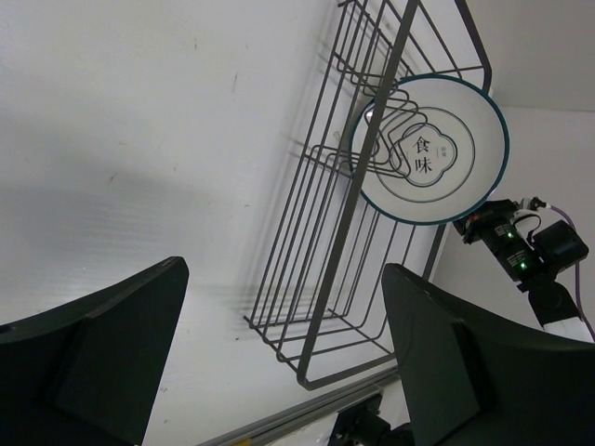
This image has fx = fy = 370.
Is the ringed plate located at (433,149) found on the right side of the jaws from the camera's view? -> yes
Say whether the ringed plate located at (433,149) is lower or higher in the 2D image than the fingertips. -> higher
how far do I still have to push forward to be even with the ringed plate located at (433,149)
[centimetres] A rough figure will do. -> roughly 27 centimeters
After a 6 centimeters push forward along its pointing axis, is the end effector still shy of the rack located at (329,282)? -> yes
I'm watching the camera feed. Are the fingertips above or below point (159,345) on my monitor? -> above
